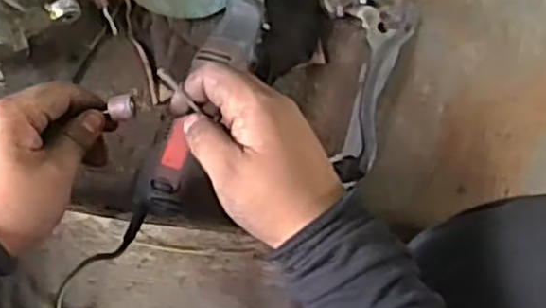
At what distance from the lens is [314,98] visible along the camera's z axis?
2.132ft

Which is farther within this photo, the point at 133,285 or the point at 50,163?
the point at 133,285

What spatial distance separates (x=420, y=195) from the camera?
0.654m

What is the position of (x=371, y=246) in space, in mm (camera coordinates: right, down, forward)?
(50, 48, 382)

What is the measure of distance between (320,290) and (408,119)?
12.29 inches

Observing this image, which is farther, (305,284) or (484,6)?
(484,6)

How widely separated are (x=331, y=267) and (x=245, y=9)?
0.289 meters

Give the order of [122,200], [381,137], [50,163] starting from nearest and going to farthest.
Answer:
[50,163] → [122,200] → [381,137]

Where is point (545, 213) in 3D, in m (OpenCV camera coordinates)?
(0.153, 0.035, 0.437)

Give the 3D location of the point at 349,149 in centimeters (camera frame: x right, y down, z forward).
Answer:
(6.2, -0.3, 61.9)

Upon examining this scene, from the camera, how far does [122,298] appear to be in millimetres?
805

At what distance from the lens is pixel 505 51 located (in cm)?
69.5

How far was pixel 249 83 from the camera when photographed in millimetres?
400

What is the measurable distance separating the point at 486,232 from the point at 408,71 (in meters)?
0.248

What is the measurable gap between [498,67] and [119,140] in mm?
346

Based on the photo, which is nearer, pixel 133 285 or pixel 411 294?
pixel 411 294

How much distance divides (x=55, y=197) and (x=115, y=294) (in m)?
0.454

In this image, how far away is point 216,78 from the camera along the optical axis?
40.3 cm

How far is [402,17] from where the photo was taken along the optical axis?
60.1 cm

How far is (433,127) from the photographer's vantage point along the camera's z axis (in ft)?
2.190

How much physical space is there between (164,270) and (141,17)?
0.316 metres

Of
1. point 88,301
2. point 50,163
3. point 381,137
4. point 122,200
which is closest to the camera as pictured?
point 50,163

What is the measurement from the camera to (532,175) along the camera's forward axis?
2.223 ft
